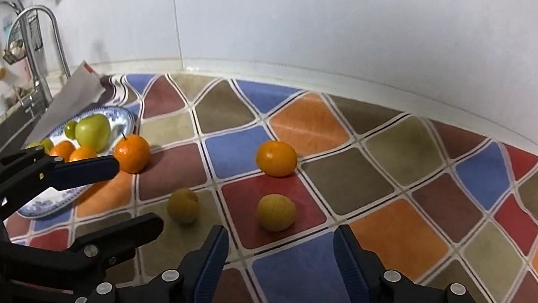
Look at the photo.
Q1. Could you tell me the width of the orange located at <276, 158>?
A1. 36 millimetres

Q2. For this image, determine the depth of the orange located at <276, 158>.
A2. 202 millimetres

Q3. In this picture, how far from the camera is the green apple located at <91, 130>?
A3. 210 millimetres

